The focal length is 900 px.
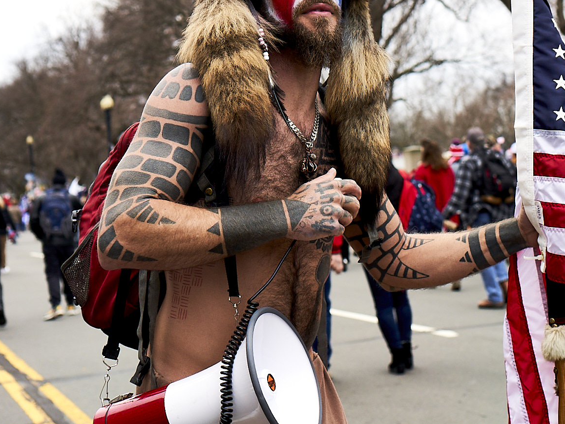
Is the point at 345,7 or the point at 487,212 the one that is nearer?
the point at 345,7

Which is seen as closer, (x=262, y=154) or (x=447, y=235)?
(x=262, y=154)

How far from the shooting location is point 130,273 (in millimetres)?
2185

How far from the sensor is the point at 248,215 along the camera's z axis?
75.8 inches

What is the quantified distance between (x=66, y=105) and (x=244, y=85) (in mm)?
47059

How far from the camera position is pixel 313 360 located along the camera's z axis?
227 centimetres

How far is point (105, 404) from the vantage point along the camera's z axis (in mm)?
2168

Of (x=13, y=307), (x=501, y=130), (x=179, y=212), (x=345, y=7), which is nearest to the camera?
(x=179, y=212)

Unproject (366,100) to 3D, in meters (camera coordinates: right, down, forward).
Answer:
(0.21, -0.28, 2.21)

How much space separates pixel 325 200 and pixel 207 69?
0.39 metres

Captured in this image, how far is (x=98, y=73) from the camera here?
42596 mm

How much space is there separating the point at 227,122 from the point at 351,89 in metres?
0.40

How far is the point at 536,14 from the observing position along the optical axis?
2.32m

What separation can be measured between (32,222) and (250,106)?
505 inches

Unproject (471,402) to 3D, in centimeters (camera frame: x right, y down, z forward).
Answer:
(128, 128, 612)

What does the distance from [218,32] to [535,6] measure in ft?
2.87

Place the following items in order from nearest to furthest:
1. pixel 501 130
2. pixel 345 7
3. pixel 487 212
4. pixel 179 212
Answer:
1. pixel 179 212
2. pixel 345 7
3. pixel 487 212
4. pixel 501 130

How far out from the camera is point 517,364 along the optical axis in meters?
2.59

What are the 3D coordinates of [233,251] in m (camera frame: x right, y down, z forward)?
(-0.10, 0.08, 1.91)

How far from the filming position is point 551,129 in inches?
89.8

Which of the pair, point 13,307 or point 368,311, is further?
point 13,307

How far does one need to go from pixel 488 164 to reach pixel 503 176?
205mm

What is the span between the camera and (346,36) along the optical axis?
7.45 ft
